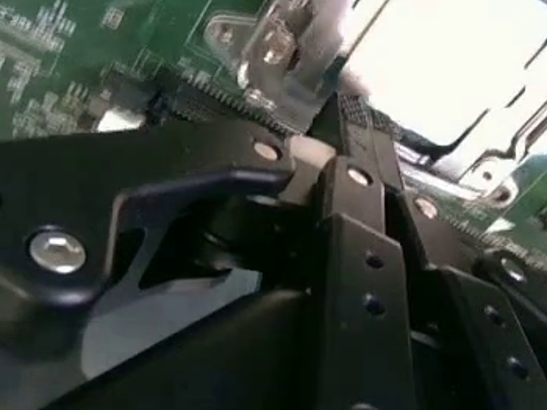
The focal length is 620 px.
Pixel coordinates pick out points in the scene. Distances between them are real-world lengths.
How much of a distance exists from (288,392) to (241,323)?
0.01m

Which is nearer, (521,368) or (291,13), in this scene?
(521,368)

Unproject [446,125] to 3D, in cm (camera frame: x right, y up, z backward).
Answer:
(4.6, 2.1, -16.2)

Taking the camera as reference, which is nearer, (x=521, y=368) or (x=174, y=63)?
(x=521, y=368)

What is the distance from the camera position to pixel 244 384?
7.2 centimetres

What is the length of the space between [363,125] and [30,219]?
0.09 metres

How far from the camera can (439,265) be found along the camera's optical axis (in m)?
0.10

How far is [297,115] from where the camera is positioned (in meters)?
0.17

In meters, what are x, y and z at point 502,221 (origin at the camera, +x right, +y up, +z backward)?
(0.071, -0.005, -0.188)

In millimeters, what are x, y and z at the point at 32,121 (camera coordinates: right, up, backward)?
(-66, 23, -174)

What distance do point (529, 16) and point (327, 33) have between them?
0.159 ft

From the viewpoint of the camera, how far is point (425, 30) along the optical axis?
0.14 metres

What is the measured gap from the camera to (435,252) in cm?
10.9

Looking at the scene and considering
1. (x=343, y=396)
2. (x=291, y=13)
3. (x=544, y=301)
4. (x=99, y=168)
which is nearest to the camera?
(x=343, y=396)

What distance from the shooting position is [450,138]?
16.4 centimetres

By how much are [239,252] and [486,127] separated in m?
0.09

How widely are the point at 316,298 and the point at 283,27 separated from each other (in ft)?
0.28

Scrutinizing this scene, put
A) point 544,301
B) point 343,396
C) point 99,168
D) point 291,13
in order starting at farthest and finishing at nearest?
1. point 291,13
2. point 544,301
3. point 99,168
4. point 343,396

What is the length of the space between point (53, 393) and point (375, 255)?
0.05 meters

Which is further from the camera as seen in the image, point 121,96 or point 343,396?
point 121,96

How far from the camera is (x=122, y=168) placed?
89mm

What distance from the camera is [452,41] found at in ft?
0.48

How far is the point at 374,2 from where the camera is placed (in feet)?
0.47
